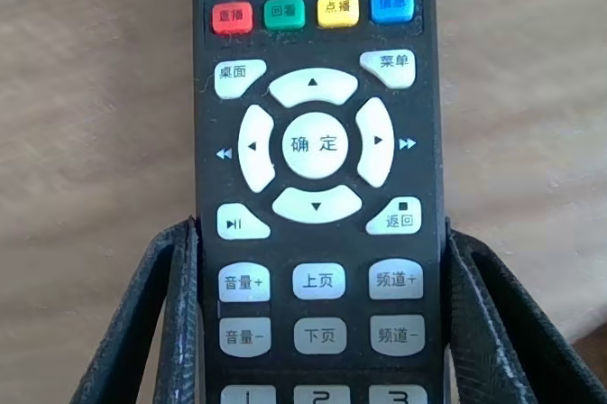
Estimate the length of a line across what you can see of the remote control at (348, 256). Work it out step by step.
Physical size ≈ 4.1 cm
Edge pixels: (201, 260), (441, 255)
Apparent size = √((441 − 201)² + (260 − 255)²) = 240 px
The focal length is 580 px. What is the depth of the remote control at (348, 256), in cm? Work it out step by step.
Depth = focal length × physical size ÷ apparent size = 580 × 4.1 ÷ 240 = 9.9 cm
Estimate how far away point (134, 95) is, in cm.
13.9
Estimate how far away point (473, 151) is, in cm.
12.9
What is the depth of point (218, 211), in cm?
10.3
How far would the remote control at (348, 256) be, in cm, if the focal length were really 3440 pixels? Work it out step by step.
Depth = focal length × physical size ÷ apparent size = 3440 × 4.1 ÷ 240 = 58.8 cm
